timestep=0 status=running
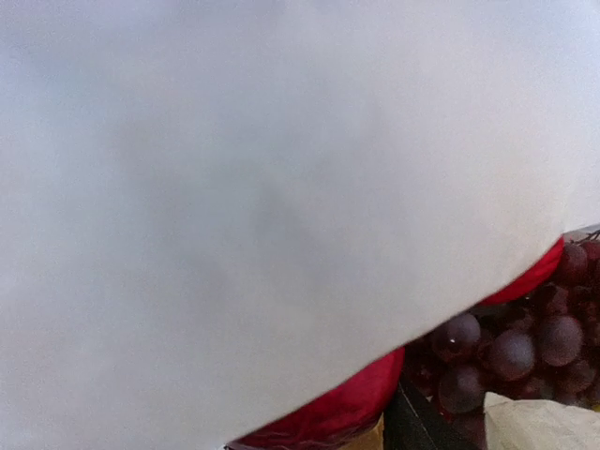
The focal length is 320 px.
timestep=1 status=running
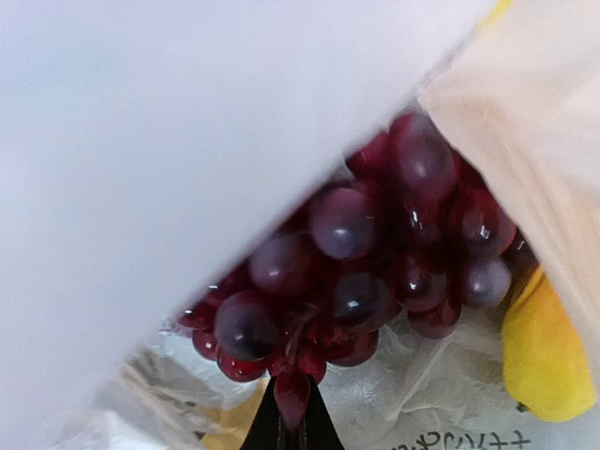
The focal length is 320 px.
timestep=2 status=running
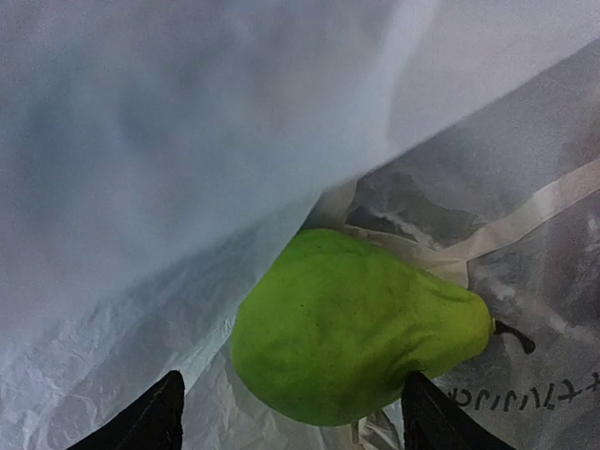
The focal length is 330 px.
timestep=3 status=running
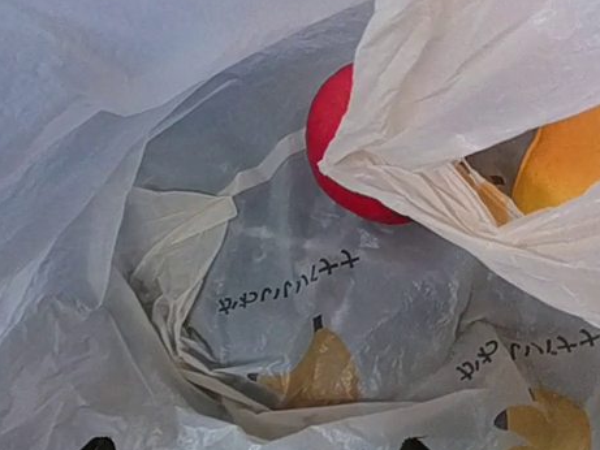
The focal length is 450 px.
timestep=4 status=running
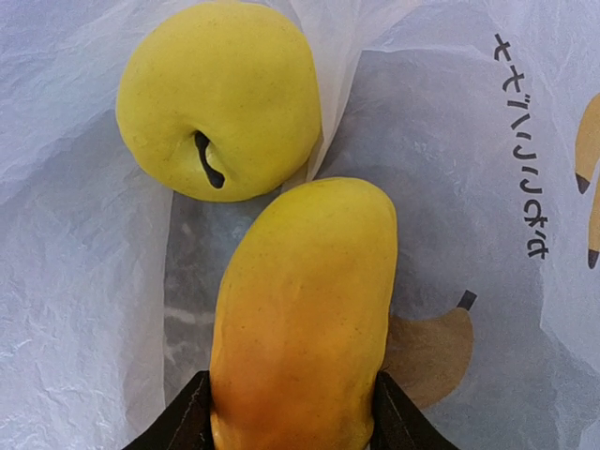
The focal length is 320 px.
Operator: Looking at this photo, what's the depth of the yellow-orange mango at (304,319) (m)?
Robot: 0.080
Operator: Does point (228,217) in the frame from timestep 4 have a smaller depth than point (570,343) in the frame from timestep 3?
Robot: yes
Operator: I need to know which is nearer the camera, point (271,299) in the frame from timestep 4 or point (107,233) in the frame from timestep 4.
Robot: point (271,299) in the frame from timestep 4
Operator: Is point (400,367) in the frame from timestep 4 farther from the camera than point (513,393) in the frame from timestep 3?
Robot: no
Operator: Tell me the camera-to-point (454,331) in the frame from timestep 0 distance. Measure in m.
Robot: 0.107
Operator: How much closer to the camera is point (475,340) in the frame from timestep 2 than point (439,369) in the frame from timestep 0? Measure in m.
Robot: 0.021
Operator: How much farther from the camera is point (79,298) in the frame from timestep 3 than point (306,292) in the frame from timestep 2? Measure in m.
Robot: 0.114
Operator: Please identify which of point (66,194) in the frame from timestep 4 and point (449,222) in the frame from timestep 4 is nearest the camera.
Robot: point (449,222) in the frame from timestep 4
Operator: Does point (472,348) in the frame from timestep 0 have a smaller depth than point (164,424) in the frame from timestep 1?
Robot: yes
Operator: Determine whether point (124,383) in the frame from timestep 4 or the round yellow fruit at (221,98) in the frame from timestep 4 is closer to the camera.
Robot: round yellow fruit at (221,98) in the frame from timestep 4
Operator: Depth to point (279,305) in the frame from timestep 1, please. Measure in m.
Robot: 0.090
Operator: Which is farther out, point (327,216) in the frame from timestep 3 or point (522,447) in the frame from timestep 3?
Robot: point (327,216) in the frame from timestep 3
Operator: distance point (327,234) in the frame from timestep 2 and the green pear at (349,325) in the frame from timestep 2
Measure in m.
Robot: 0.029
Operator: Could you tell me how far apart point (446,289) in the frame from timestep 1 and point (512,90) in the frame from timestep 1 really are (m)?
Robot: 0.103
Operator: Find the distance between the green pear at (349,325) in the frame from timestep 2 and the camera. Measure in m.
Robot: 0.091
